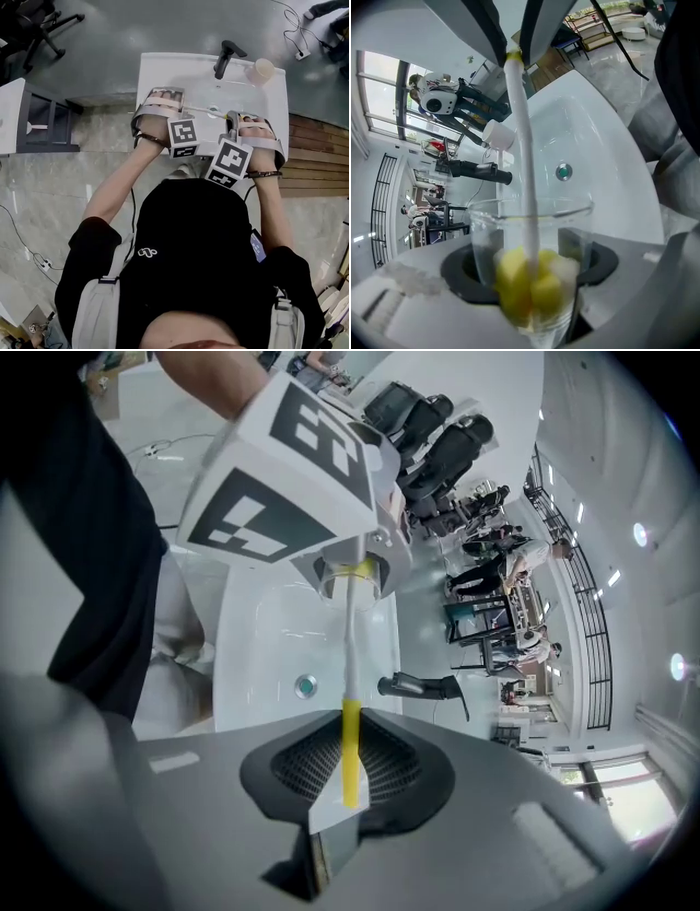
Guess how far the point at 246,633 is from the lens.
0.250 metres

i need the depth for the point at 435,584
1.875 metres

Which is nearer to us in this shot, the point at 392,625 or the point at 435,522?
the point at 392,625

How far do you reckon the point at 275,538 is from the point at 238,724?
0.282 metres

